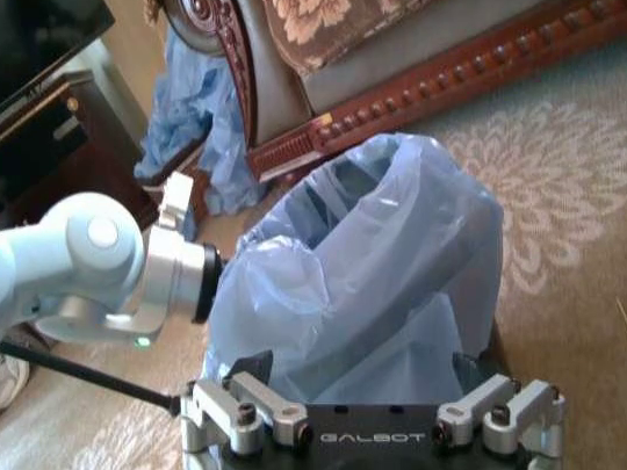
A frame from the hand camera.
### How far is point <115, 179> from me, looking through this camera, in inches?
80.8 inches

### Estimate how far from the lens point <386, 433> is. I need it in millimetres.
127 millimetres

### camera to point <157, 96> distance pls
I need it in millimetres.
1689 millimetres

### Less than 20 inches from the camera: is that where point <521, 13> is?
No

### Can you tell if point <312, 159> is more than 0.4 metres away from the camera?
Yes

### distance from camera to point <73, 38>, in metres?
2.007 metres

